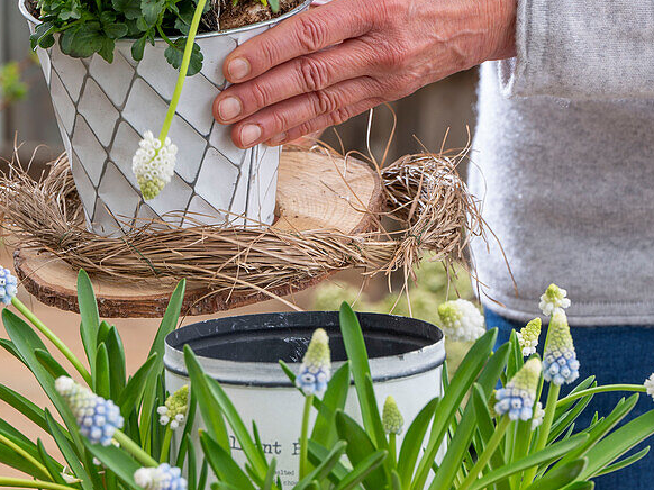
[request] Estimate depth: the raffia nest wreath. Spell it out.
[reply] One hundred four centimetres
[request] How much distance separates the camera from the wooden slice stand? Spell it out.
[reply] One hundred fourteen centimetres
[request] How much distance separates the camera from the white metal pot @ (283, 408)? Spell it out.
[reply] Ninety-three centimetres
